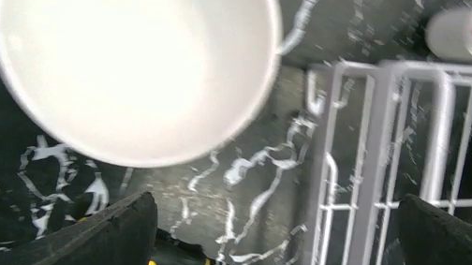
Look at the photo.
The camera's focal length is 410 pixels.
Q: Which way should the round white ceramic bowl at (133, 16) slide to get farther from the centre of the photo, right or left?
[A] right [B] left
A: B
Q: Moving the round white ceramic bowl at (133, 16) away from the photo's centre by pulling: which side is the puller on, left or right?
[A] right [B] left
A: B
